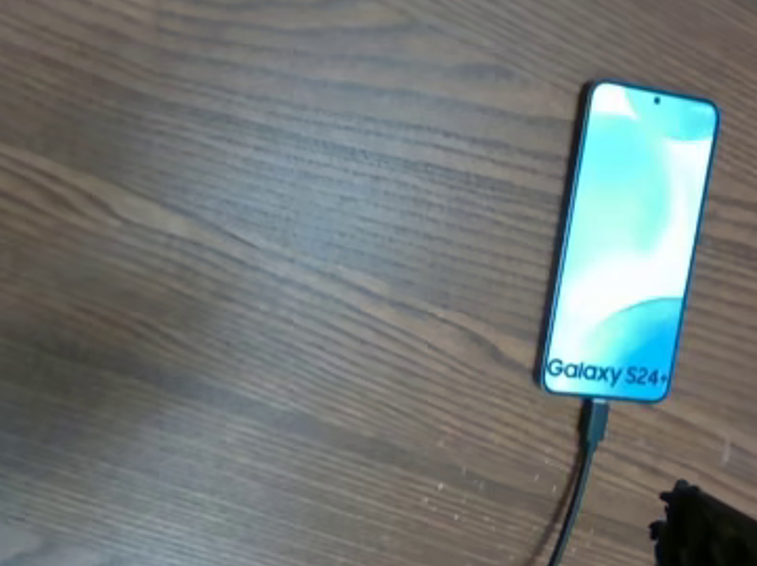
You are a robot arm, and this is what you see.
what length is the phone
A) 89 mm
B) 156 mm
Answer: B
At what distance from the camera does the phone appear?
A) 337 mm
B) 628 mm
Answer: A
